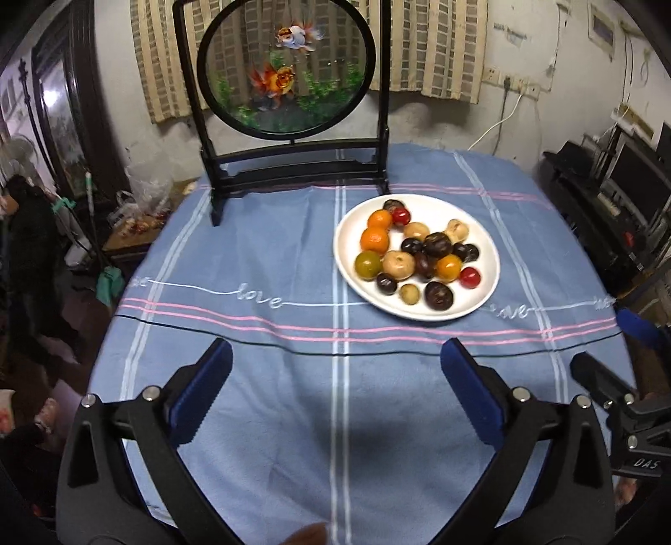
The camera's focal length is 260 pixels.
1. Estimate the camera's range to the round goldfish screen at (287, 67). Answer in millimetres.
~329 millimeters
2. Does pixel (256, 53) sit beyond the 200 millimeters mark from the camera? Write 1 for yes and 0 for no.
1
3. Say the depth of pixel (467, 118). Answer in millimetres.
~916 millimeters
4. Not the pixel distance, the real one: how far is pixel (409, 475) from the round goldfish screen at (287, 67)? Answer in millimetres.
~586 millimeters
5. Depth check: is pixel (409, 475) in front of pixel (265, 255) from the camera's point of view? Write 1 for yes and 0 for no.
1
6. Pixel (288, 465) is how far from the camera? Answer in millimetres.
~208 millimeters
